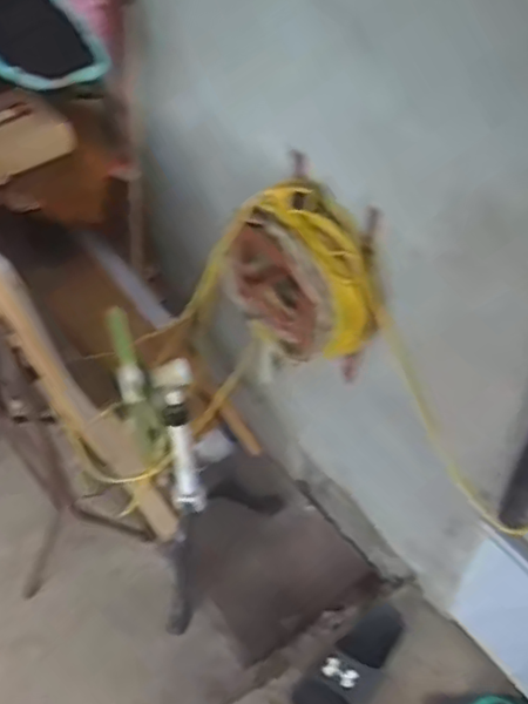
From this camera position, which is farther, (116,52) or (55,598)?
(55,598)

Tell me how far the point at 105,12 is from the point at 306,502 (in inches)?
48.51

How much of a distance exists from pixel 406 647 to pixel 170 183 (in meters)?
1.102

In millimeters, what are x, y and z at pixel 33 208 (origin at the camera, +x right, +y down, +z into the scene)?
(-539, -337, 1635)

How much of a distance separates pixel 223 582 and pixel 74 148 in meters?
1.073

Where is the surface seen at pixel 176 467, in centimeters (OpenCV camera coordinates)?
(-18.9, 24.6, 155.1)

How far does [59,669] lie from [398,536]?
0.781 m

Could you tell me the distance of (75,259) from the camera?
69.53 inches

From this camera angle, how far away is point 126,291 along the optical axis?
5.997ft

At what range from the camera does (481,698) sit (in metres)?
1.391

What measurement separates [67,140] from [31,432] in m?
0.709

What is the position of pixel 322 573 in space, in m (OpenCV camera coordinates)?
(0.137, 0.523, 1.748)

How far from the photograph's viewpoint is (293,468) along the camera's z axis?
196.7 centimetres

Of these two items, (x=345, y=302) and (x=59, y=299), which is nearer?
(x=345, y=302)

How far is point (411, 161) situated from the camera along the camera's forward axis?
119.9 cm

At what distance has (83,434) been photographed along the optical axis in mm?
1593

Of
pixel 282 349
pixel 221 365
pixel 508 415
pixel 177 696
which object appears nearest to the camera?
pixel 508 415

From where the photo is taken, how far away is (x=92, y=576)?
1.678 m

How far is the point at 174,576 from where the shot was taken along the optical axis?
1.683 m

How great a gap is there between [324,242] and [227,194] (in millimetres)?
393

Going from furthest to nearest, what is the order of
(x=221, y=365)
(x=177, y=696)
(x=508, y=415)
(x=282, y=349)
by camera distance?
1. (x=221, y=365)
2. (x=177, y=696)
3. (x=282, y=349)
4. (x=508, y=415)

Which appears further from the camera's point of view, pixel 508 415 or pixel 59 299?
pixel 59 299

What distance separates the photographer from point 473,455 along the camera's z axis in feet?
4.225
